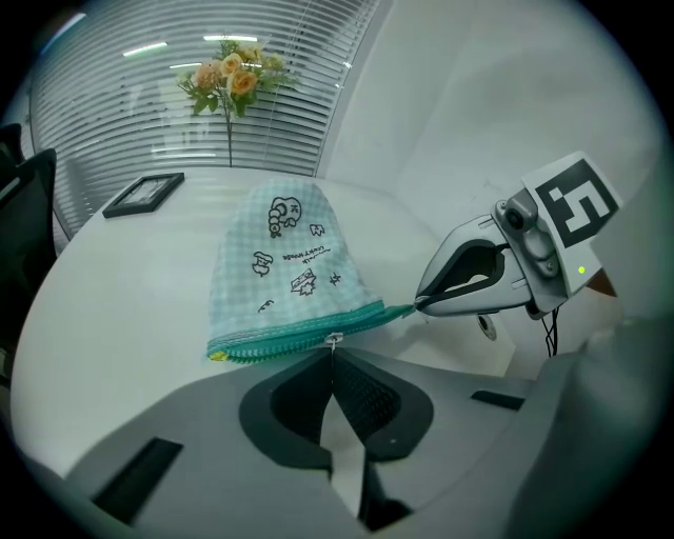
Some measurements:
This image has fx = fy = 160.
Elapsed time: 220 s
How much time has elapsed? 220 seconds have elapsed.
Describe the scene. A light blue checked pouch with cartoon drawings and a teal zipper lies on a white table. One gripper is at the zipper pull in the foreground, while another on the right holds the pouch's corner. Behind them are a vase-like stem of orange and peach flowers, a dark frame and window blinds.
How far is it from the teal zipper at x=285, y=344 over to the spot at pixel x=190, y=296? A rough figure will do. 10 cm
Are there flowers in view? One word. Yes
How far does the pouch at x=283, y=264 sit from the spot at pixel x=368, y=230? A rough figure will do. 21 cm
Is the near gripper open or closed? Closed at the tips
